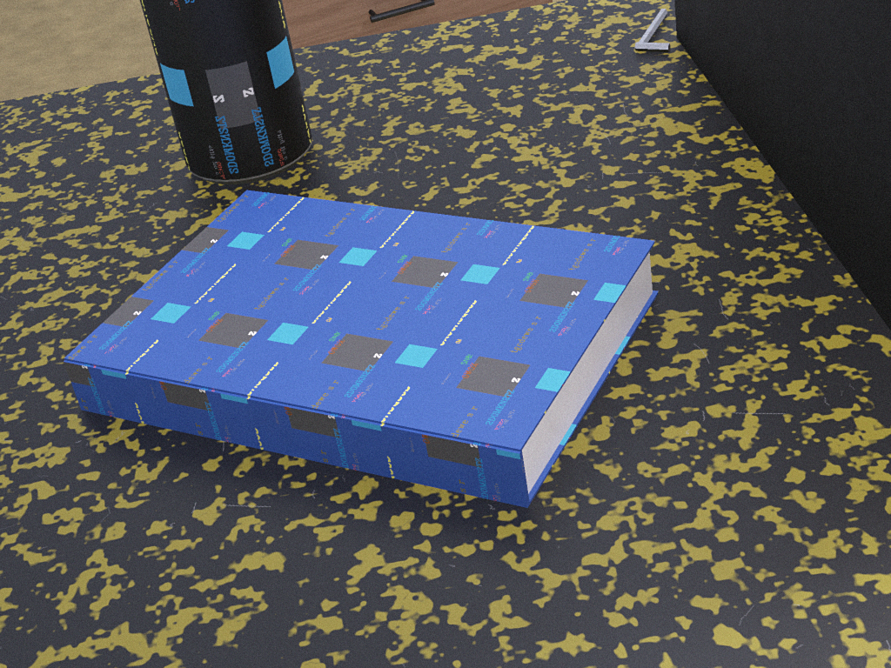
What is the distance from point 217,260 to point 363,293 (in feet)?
0.248

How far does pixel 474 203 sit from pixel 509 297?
12.3 cm

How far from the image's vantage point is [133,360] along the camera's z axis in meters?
0.545

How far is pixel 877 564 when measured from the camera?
0.437m

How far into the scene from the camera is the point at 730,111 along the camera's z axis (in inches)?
27.34

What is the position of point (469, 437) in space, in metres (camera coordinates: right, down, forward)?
(0.008, 0.035, 0.477)

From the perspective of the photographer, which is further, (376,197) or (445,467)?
(376,197)

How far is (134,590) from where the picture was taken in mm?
476

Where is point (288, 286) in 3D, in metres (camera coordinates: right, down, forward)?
(-0.064, -0.019, 0.572)

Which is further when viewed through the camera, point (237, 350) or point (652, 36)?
point (652, 36)

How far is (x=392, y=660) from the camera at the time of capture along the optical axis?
43.3 cm

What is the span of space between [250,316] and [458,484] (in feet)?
0.401

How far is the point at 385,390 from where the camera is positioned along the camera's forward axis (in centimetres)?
50.5

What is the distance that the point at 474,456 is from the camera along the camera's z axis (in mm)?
478

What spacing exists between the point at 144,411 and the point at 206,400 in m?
0.035

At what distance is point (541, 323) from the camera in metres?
0.525

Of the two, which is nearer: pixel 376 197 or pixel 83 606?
pixel 83 606

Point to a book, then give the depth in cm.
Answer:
(375,340), 53.2 cm
